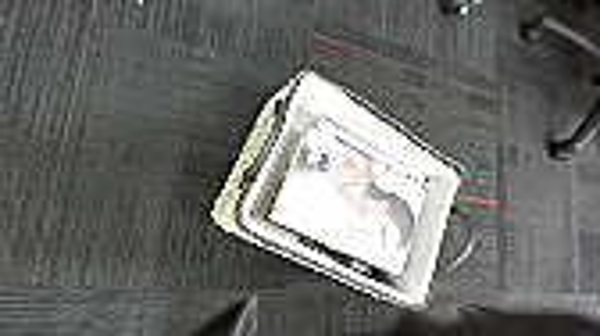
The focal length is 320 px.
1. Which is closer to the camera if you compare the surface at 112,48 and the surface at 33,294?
The surface at 33,294
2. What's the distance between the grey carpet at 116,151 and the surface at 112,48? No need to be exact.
19 cm
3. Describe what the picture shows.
A white-lined basket with a dark trim sits on a dark carpeted floor, holding what looks like a magazine or book with a picture on its cover, with chair legs at the upper right.
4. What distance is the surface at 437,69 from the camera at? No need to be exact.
89 cm
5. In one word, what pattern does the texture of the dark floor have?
Striped
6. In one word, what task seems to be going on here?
Storing
